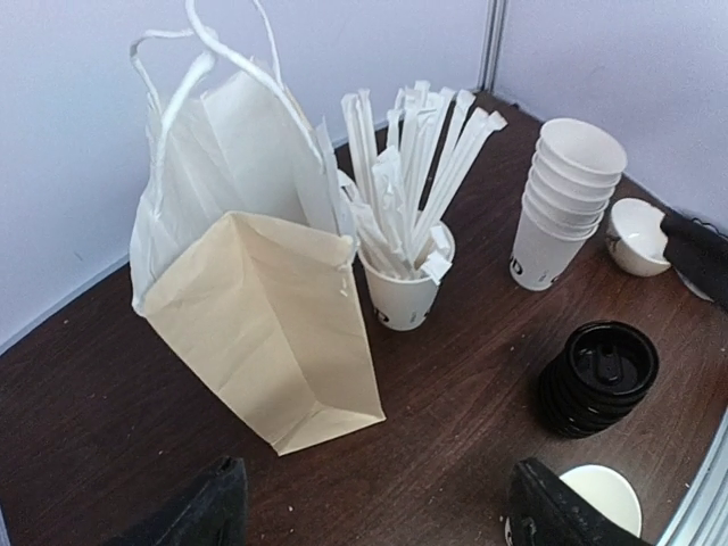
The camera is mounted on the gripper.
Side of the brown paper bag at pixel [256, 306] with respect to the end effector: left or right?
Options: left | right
left

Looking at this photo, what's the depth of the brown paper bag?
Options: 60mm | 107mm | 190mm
190mm

